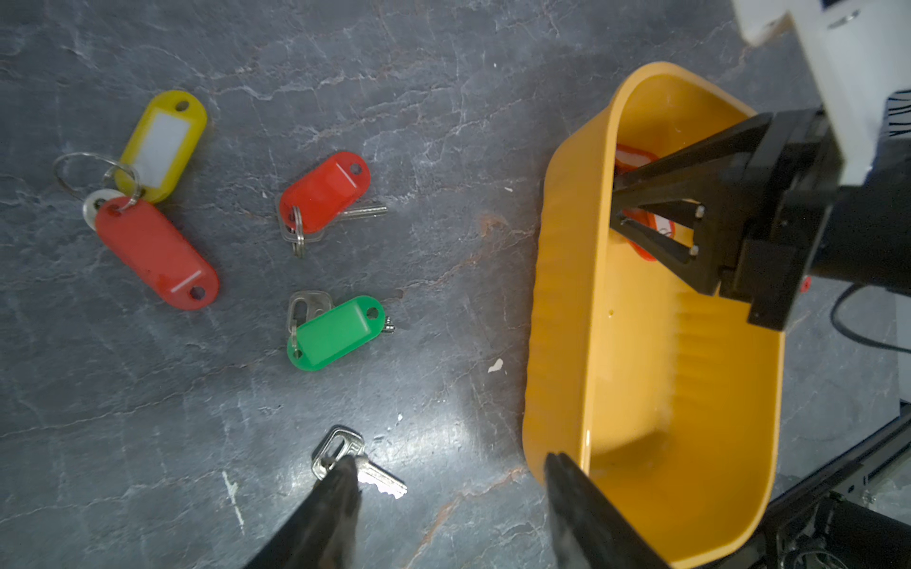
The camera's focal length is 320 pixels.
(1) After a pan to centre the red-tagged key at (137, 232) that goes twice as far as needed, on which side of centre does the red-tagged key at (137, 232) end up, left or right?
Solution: right
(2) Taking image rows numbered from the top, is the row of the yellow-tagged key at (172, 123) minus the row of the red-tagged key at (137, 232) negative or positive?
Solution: negative
